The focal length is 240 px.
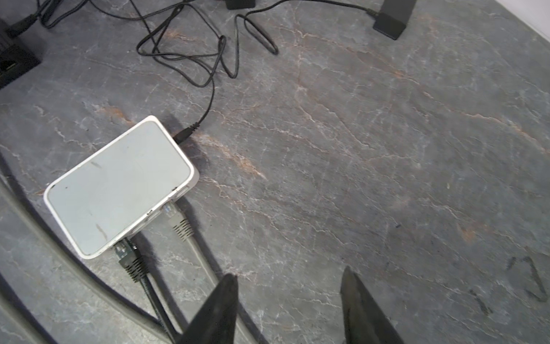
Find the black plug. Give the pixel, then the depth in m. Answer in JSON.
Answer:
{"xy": [129, 257], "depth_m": 0.215}

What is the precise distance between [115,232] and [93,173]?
0.169ft

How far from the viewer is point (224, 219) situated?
0.782ft

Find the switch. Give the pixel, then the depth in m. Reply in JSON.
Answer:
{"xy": [118, 183], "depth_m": 0.218}

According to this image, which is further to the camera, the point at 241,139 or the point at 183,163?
the point at 241,139

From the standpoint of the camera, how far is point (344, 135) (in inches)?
10.24

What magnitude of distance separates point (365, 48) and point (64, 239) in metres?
0.35

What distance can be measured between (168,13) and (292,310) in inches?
12.54

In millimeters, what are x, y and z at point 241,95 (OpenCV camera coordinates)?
(-36, -78, 260)

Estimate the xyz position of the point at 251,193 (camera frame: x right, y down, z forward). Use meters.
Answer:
(-0.021, 0.018, 0.243)

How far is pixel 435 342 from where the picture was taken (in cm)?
23.2

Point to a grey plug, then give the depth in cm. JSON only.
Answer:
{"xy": [179, 222], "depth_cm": 22.2}

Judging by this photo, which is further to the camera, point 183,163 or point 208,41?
point 208,41

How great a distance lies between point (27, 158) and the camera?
0.24 m

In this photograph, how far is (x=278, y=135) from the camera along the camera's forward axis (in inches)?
10.05

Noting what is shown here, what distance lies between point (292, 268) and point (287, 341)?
54mm

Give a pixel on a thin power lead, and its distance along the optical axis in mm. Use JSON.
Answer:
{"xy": [186, 133], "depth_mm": 235}

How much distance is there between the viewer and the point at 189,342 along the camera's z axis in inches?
2.64

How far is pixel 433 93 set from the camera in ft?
0.91

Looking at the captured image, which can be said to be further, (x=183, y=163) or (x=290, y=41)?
(x=290, y=41)

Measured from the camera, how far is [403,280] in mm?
239
